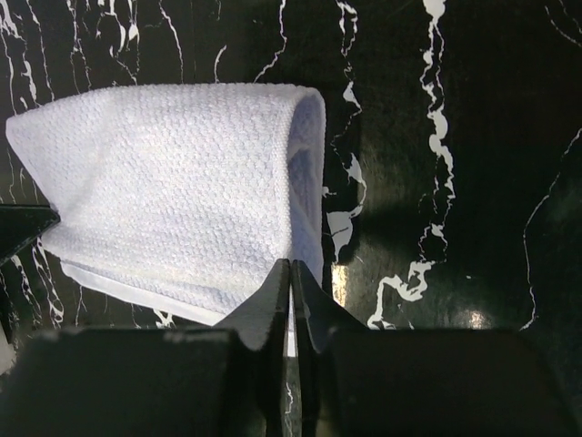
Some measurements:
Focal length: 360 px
Q: Distance between end-effector fingertips and the white towel at x=180, y=187, in inches?
A: 3 inches in a straight line.
